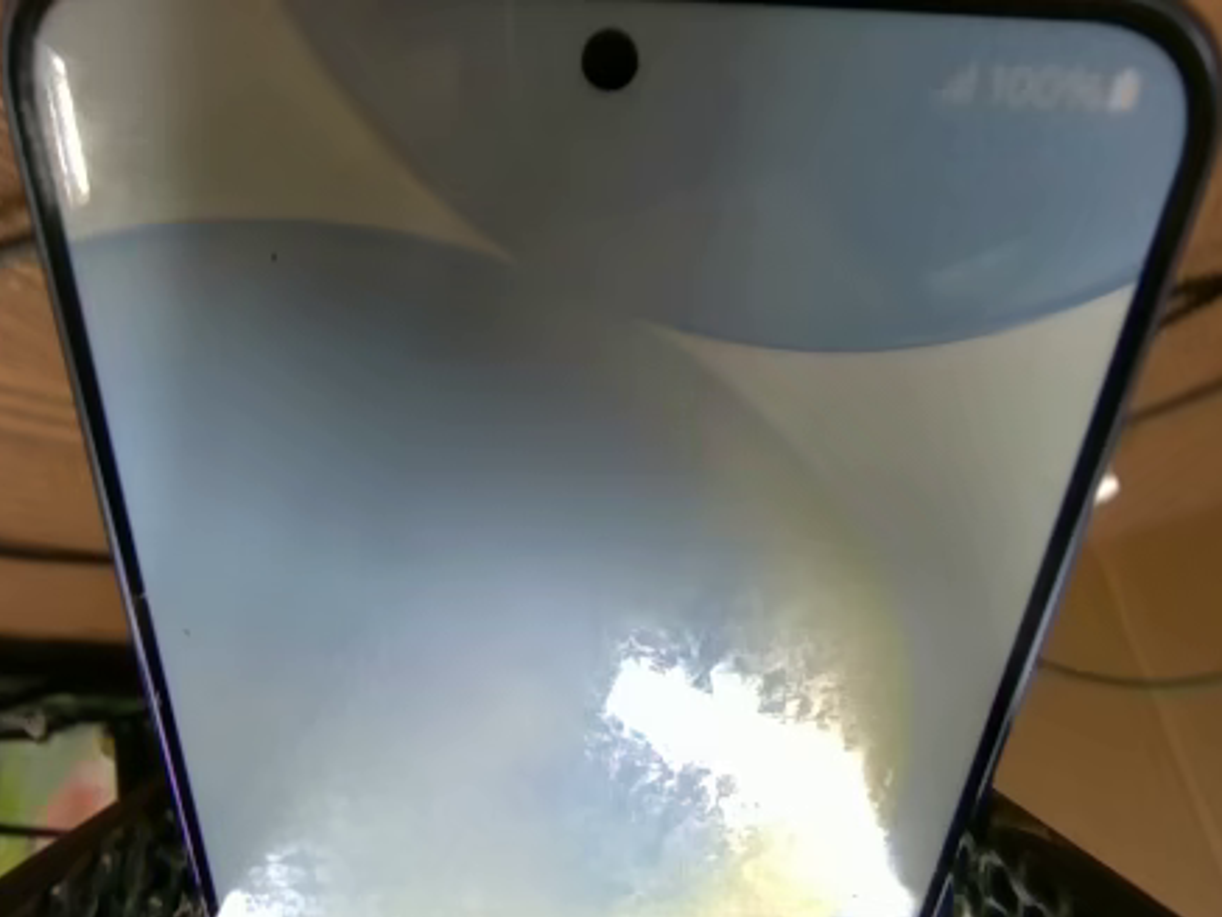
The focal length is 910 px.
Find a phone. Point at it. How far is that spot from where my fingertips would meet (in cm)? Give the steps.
Where the fingertips would meet: pixel (577, 826), depth ~ 9.5 cm
Phone: pixel (605, 311), depth ~ 6.4 cm
Ahead = object depth - fingertip depth = 6.4 - 9.5 = -3.1 cm
Right of the fingertips ~ 0.2 cm
Down from the fingertips ~ -4.7 cm
Straight-line distance = sqrt(ahead**2 + right**2 + down**2) = sqrt((-3.1)**2 + 0.2**2 + (-4.7)**2) = 5.6 cm
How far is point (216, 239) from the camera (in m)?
0.061
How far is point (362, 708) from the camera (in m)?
0.079
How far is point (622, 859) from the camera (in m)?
0.088
